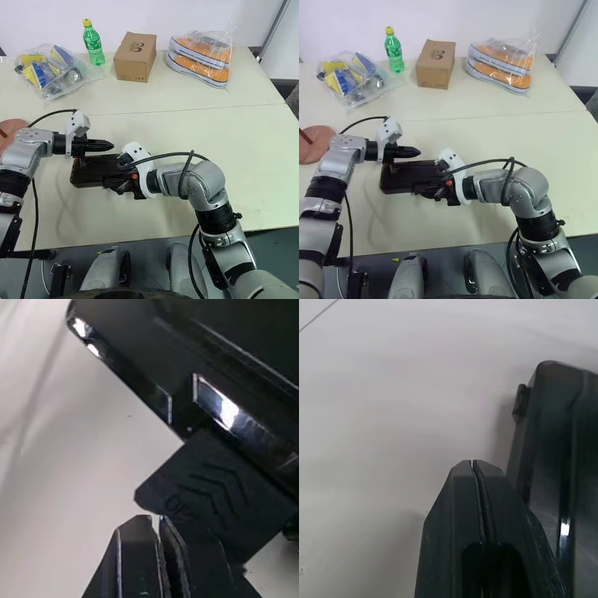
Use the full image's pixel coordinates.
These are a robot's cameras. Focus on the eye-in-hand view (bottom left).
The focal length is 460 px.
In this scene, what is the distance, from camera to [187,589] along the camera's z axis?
0.220 ft

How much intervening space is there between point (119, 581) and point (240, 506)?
0.033m

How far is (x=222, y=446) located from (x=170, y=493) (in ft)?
0.048

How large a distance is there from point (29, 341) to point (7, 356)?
0.014 metres

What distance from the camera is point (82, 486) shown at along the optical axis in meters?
0.154

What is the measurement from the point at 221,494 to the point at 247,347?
35mm

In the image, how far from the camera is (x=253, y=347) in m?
0.106

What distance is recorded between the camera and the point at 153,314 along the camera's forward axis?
121mm

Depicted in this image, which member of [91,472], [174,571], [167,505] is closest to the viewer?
[174,571]

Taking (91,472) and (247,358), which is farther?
(91,472)

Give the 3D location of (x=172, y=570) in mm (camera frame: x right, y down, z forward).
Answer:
(4, 20, 75)

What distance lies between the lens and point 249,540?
8.7 centimetres

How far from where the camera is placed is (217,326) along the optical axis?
4.37 inches

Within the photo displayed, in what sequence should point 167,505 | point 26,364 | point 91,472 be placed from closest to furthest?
1. point 167,505
2. point 91,472
3. point 26,364

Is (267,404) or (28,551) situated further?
(28,551)

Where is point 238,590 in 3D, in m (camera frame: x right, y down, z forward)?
(0.013, 0.021, 0.069)

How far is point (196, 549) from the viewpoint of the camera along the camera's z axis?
0.252 ft

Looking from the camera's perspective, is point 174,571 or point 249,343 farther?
point 249,343

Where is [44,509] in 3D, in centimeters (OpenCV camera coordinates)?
(-3.8, 2.2, 16.1)

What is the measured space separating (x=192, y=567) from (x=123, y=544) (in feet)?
0.042

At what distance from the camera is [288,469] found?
0.307ft

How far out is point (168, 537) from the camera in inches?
3.29
